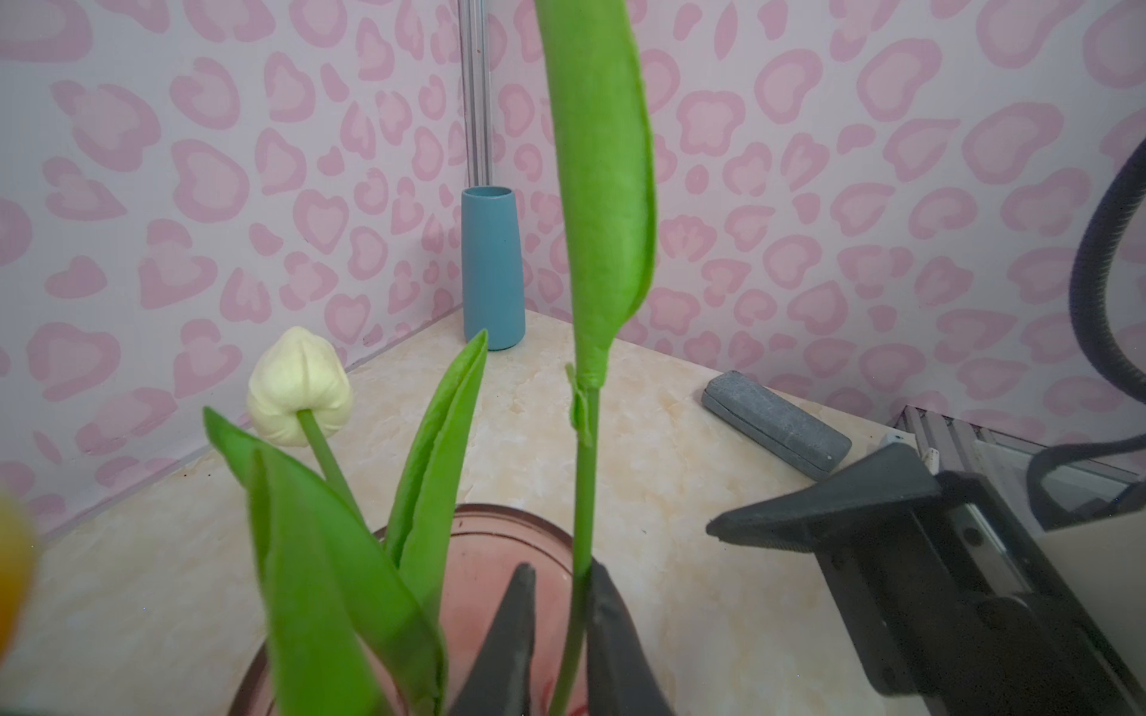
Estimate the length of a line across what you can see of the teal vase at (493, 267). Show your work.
Actual size: about 8.5 cm
Edges: (462, 269), (522, 266)
Apparent size = sqrt((522 - 462)^2 + (269 - 266)^2) = 60 px
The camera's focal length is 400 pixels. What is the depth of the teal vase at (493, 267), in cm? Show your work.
Depth = focal length * actual size / apparent size = 400 * 8.5 / 60 = 56.7 cm
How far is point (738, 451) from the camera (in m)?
0.477
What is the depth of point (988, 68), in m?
0.412
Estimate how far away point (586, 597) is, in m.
0.092
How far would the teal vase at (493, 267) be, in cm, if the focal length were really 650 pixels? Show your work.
Depth = focal length * actual size / apparent size = 650 * 8.5 / 60 = 92.1 cm
